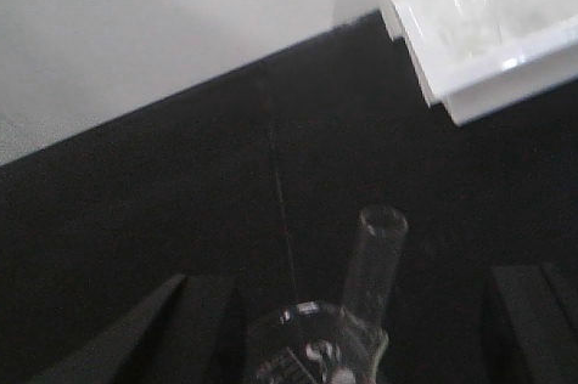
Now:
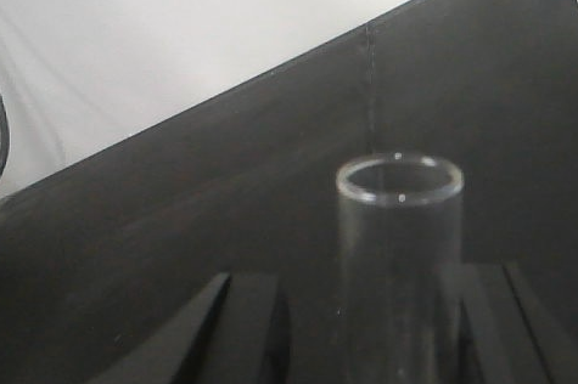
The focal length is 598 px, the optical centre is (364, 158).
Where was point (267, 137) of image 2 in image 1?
[182, 151]
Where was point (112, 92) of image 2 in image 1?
[31, 109]
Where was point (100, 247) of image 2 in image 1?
[34, 243]
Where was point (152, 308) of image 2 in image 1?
[103, 287]
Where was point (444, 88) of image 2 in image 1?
[326, 119]
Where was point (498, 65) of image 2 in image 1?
[364, 104]
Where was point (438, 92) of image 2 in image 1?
[322, 122]
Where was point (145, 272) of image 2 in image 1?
[88, 261]
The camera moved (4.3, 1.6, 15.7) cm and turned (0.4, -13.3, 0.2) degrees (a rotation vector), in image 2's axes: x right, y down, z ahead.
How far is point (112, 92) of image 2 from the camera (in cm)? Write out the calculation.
In image 1: (31, 109)
Lens distortion: small
Without the rotation = (31, 109) rotated by (-0.4, 13.3, -0.2) degrees = (195, 118)
Shift in x = 195 - 112 = 83 px
Pixels from centre = 195 - 364 = -169 px
Depth = (focal length * move right - pixels from centre * move ahead) / shift = (598 * 4.3 - (-169) * 15.7) / 83 = (2571.4 - (-2653.3)) / 83 = 5224.7 / 83 = 62.9 cm
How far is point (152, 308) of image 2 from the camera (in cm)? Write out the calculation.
In image 1: (103, 287)
Lens distortion: small
Without the rotation = (103, 287) rotated by (-0.4, 13.3, -0.2) degrees = (256, 283)
Shift in x = 256 - 152 = 104 px
Pixels from centre = 256 - 364 = -108 px
Depth = (focal length * move right - pixels from centre * move ahead) / shift = (598 * 4.3 - (-108) * 15.7) / 104 = (2571.4 - (-1695.6)) / 104 = 4267 / 104 = 41.0 cm
